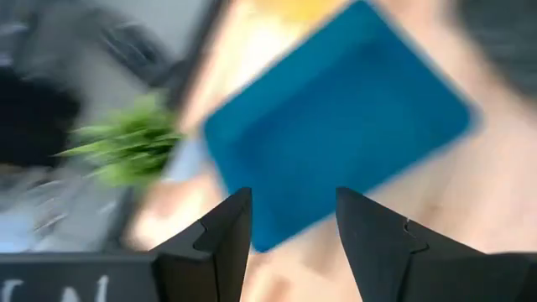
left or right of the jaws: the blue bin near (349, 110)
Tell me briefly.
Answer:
Should be right.
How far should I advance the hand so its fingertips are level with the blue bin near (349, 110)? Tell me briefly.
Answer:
9.8 in from the fingertips.
